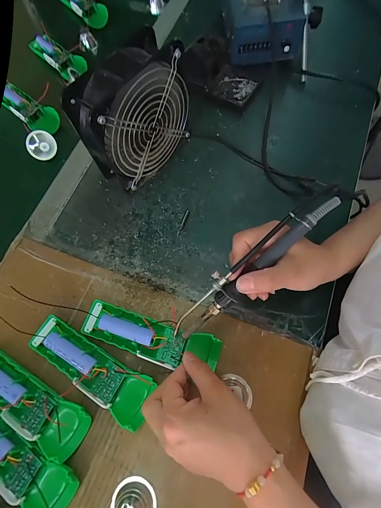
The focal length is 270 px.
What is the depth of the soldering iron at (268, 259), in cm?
25.9
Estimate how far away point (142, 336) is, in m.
0.291
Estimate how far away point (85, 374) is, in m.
0.283
